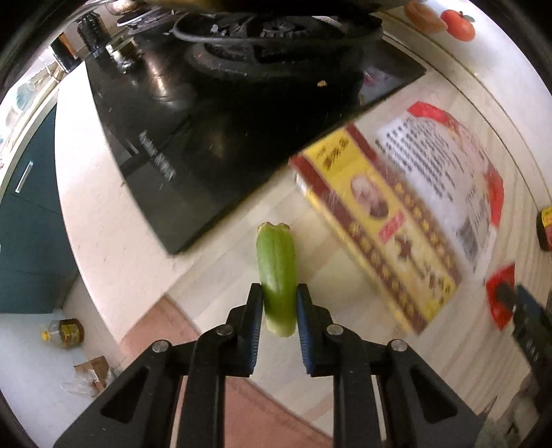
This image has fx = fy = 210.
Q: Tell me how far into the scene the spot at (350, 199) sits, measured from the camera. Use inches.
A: 4.7in.
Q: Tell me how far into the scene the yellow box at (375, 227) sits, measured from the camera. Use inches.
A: 4.6in.
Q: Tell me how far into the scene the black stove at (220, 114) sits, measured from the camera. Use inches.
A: 6.2in.
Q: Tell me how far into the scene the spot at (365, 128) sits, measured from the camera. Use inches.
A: 5.8in.
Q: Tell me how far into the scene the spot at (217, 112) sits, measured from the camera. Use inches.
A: 6.2in.
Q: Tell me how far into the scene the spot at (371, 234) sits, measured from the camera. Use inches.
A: 4.6in.
